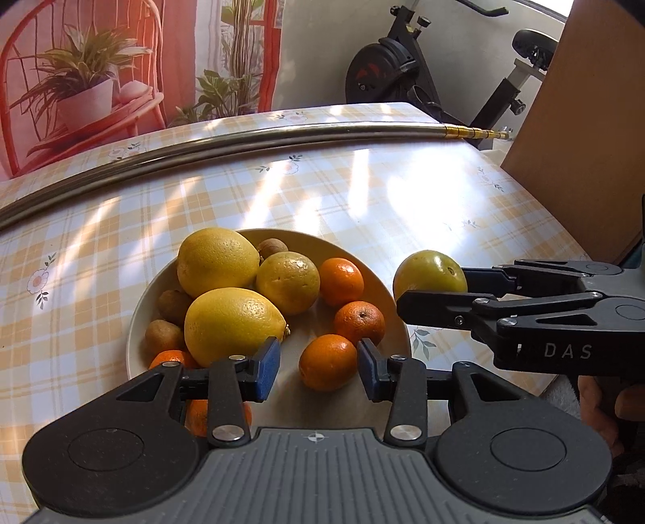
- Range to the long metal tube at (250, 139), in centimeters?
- About 35.1 cm
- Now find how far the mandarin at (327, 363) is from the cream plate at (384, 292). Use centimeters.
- About 9.0 cm
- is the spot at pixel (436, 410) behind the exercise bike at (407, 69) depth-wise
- No
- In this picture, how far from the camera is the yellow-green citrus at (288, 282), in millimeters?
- About 198 mm
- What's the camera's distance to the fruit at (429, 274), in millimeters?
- About 158 mm
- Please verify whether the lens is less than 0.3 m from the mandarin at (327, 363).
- Yes
